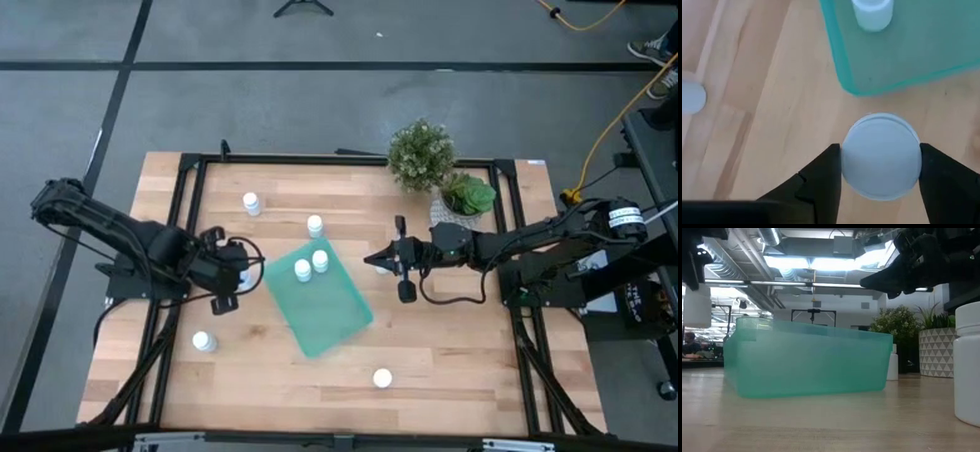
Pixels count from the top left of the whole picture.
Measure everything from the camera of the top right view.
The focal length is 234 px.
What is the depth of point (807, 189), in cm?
6.4
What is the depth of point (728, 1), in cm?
27.9
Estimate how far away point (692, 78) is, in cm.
27.5
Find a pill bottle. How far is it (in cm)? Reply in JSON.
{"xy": [880, 156], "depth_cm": 9.1}
